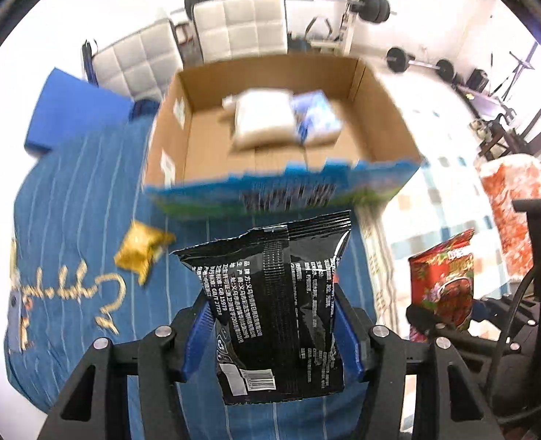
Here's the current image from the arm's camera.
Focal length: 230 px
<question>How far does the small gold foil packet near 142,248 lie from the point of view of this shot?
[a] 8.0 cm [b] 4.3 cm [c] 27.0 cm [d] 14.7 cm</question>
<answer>[c]</answer>
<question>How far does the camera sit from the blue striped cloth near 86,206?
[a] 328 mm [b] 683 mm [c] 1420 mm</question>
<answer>[a]</answer>
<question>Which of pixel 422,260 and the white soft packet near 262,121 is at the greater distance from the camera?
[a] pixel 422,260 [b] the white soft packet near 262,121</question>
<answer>[b]</answer>
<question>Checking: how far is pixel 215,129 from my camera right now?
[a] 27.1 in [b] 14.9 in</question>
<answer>[b]</answer>
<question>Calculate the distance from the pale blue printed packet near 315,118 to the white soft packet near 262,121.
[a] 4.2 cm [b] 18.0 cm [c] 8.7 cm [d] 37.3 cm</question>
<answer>[c]</answer>
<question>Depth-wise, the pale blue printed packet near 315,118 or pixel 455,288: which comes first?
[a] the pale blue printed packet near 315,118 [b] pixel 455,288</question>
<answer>[b]</answer>
